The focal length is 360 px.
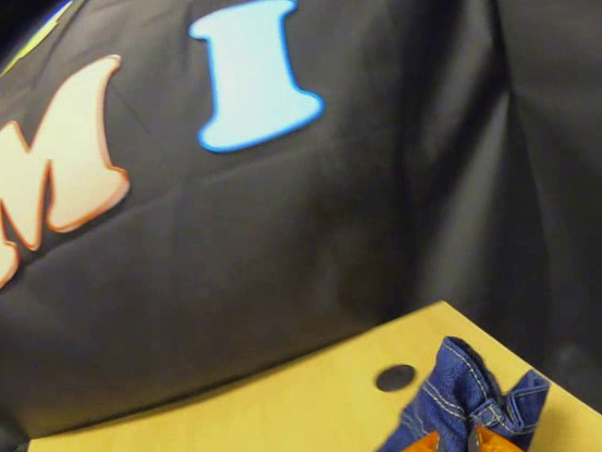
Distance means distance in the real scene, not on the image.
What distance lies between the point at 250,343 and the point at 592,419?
497 mm

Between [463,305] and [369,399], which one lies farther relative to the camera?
[463,305]

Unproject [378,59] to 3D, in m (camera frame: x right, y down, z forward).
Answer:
(0.091, -0.309, 0.503)

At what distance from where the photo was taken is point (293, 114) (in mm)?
488

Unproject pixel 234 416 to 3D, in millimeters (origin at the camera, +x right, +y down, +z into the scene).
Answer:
(-126, 290, 432)

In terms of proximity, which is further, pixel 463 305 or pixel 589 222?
pixel 463 305

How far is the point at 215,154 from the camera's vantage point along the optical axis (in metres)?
0.480

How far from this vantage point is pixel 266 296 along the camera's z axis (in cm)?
53.2

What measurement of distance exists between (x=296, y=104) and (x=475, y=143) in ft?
1.169

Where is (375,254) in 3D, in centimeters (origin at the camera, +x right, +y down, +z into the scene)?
(12.4, 5.4, 57.1)

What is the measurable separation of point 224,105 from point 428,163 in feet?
1.182

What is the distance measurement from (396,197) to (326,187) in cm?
12.9

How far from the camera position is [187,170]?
0.479 m

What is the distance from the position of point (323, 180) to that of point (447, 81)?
12.18 inches

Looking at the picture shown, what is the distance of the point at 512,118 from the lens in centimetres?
57.5

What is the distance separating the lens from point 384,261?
578 millimetres

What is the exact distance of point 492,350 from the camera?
375 mm

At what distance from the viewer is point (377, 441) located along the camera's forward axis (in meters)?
0.296

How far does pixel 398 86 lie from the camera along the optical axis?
1.706ft

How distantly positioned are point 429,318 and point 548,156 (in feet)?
1.364

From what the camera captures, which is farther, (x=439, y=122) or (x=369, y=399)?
(x=439, y=122)
